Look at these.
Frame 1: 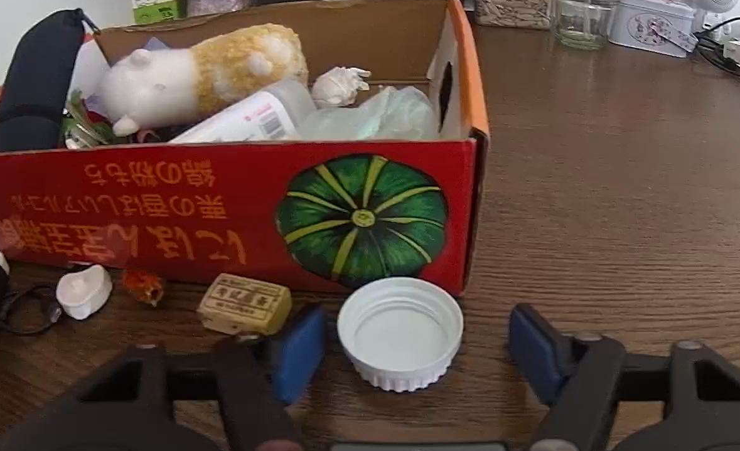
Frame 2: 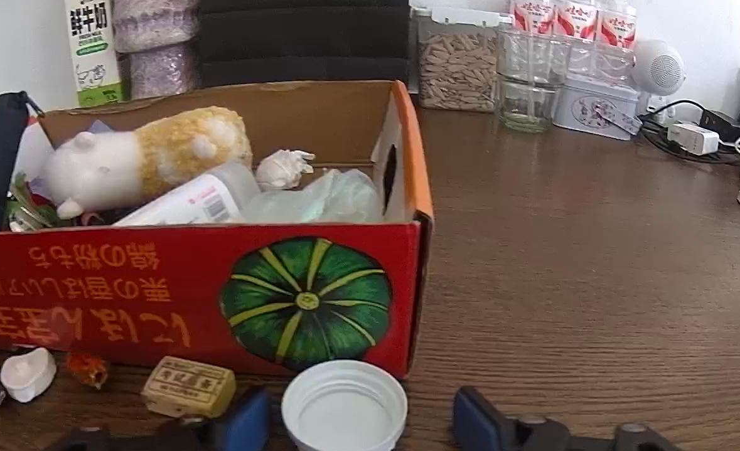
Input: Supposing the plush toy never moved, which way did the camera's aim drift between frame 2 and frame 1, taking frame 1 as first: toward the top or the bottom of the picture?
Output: The top.
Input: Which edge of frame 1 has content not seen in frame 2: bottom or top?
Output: Bottom.
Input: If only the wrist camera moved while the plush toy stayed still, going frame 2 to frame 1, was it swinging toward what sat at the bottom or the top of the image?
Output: The bottom.
